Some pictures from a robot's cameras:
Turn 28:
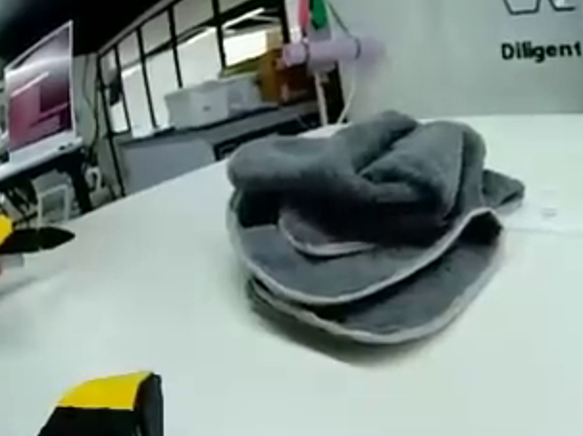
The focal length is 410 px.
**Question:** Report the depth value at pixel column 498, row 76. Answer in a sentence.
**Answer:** It's about 2.18 metres away.

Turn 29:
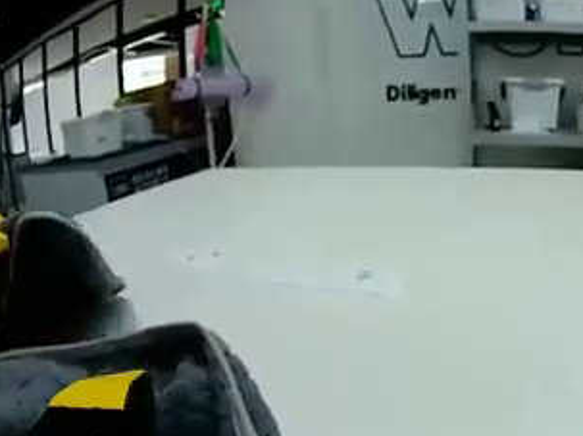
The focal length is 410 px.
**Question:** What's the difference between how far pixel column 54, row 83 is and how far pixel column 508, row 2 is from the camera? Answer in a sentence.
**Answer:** That's about 3.55 metres.

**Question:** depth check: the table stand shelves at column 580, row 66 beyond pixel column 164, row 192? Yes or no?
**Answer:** yes

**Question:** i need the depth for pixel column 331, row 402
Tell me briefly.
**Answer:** Looks like 0.24 metres.

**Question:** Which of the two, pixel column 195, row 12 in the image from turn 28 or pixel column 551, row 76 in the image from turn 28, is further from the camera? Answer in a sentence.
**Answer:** Pixel column 195, row 12 in the image from turn 28 is the more distant one.

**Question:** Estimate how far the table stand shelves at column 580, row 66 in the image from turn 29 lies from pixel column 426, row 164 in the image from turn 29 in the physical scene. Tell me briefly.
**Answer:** Estimated: 1.21 metres.

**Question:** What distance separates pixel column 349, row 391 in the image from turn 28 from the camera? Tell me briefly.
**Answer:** Somewhere near 0.17 metres.

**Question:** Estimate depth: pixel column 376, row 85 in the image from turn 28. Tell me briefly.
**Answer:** 2.62 metres, roughly.

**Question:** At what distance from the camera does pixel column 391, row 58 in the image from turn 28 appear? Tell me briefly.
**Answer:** 2.50 metres.

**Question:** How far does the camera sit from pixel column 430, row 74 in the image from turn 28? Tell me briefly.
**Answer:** 2.40 metres, roughly.

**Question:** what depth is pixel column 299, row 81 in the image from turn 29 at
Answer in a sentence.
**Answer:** The camera is 2.64 metres from pixel column 299, row 81 in the image from turn 29.

